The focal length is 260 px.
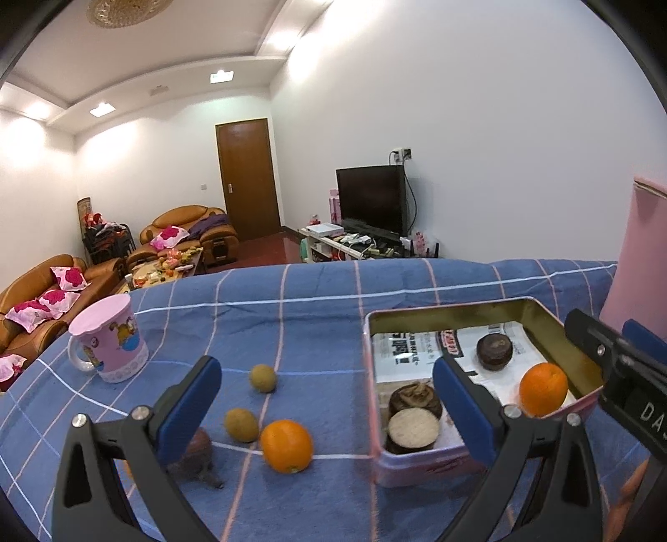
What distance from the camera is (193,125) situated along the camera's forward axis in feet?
10.218

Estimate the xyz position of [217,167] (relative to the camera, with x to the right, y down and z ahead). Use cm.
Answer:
(-174.8, -189.5, 354.5)

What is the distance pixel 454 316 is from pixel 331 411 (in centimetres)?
15.4

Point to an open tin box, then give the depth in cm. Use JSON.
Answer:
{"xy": [450, 311], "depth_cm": 23.6}

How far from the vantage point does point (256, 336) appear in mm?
281

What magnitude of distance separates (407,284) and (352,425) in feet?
0.552

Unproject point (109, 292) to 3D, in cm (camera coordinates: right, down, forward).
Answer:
(-234.2, 8.5, 201.4)

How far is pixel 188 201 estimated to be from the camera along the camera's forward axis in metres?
3.493

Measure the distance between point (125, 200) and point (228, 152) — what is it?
74.39 inches

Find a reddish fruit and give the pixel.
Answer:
(198, 448)

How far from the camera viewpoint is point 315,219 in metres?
2.391

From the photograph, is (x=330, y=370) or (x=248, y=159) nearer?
(x=330, y=370)

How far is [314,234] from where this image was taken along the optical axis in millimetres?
2124

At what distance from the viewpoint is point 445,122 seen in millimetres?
1078

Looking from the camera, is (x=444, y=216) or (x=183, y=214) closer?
(x=444, y=216)

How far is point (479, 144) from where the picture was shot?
3.128ft

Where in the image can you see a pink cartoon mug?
[108, 342]

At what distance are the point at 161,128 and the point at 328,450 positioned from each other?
15.147ft

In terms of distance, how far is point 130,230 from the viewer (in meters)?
3.164

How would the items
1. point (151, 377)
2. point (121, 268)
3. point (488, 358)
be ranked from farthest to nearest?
point (121, 268) > point (151, 377) > point (488, 358)
